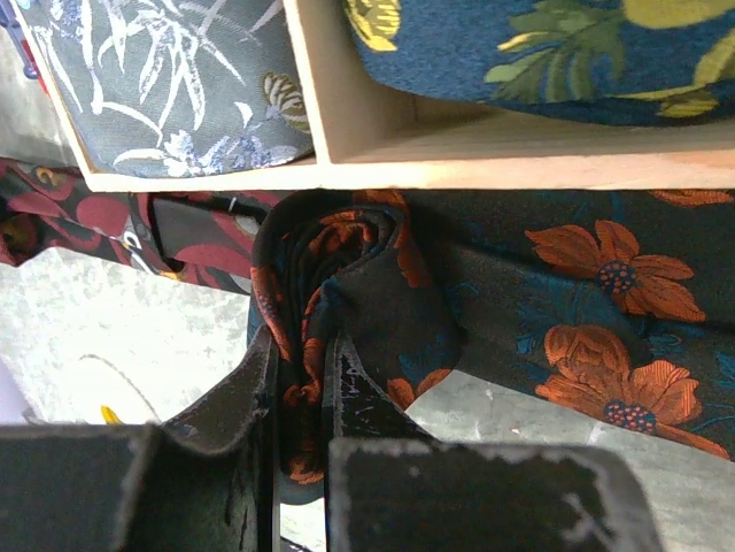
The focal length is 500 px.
gripper has to go right for the compartmented wooden tray seen at [528, 144]? Yes.
In this picture, how far from the camera is the compartmented wooden tray seen at [528, 144] in cm? 9.8
